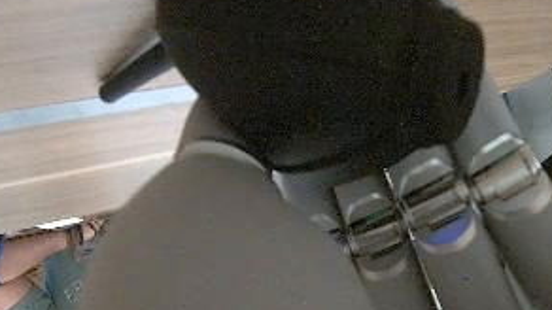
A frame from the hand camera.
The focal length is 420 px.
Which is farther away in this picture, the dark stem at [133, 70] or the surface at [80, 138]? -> the surface at [80, 138]
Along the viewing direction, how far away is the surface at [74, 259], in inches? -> 47.5 inches
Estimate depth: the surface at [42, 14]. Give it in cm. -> 12.3 centimeters
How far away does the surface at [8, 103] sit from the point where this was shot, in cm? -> 16.7 centimeters
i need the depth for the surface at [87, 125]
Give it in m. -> 0.206 meters
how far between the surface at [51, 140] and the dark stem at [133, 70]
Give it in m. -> 0.083 meters
